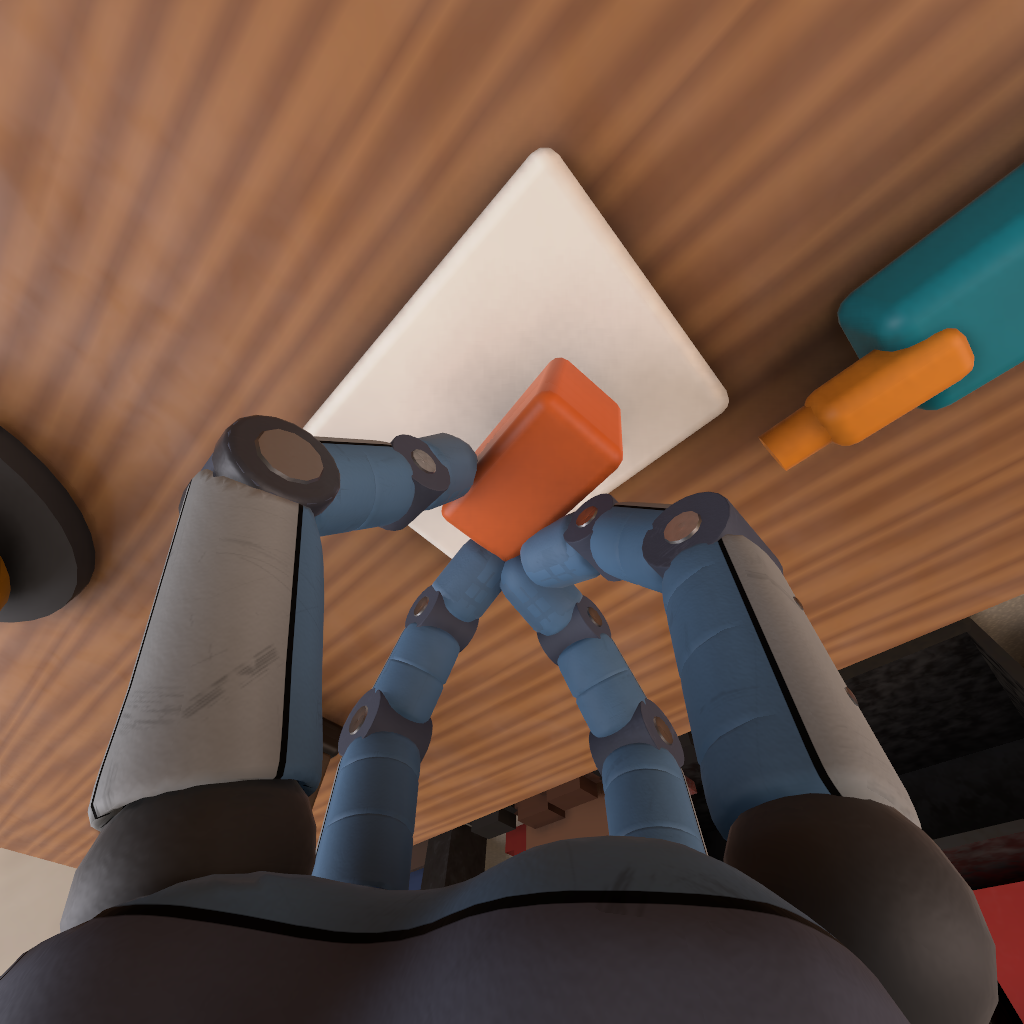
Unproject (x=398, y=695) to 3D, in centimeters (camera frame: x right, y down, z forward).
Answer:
(-3.0, 4.8, 11.7)

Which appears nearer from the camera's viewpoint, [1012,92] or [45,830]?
[1012,92]

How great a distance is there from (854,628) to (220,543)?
316 mm

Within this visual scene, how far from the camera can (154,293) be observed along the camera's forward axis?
17.0 centimetres

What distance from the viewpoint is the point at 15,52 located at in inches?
5.25

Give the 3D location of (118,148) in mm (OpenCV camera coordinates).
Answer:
(-128, -118, 145)

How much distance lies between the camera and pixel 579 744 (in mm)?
340

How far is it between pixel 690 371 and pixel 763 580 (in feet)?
0.393

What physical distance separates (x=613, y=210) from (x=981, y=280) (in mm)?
108

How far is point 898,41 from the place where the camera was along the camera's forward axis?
0.411 ft

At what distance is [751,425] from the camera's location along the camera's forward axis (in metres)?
0.191

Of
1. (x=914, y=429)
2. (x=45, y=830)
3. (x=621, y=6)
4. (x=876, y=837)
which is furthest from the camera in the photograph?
(x=45, y=830)

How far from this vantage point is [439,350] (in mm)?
160

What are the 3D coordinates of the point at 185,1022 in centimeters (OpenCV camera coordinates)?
(-1.9, 3.0, 2.7)

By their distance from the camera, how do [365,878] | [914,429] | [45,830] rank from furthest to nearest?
[45,830]
[914,429]
[365,878]

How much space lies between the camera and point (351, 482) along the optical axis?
0.079 meters

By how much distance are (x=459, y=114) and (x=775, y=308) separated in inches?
4.95

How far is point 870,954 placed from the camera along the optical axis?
33 millimetres

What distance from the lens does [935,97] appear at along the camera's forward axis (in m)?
0.131

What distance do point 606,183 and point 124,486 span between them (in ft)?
0.830

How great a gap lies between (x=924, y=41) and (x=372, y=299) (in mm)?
181

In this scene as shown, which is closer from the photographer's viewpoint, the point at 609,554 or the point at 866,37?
the point at 609,554

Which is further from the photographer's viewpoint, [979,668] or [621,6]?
[979,668]
